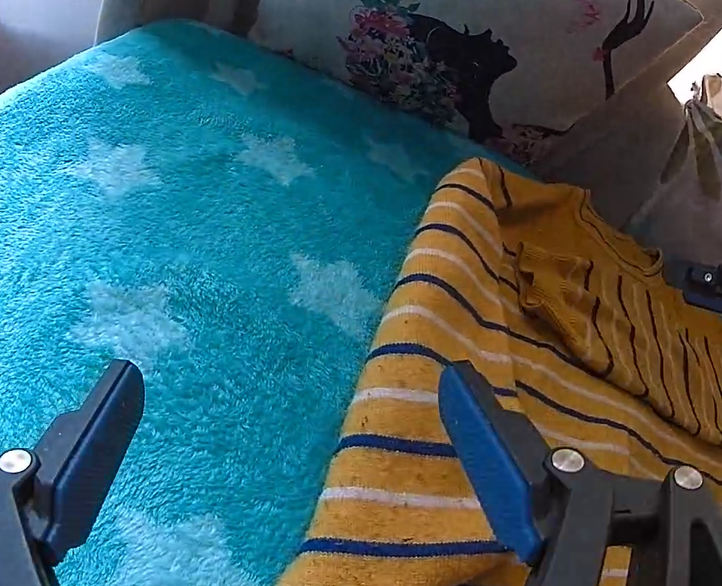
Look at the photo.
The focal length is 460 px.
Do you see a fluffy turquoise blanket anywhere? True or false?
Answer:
True.
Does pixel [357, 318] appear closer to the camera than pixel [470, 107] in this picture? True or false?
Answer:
True.
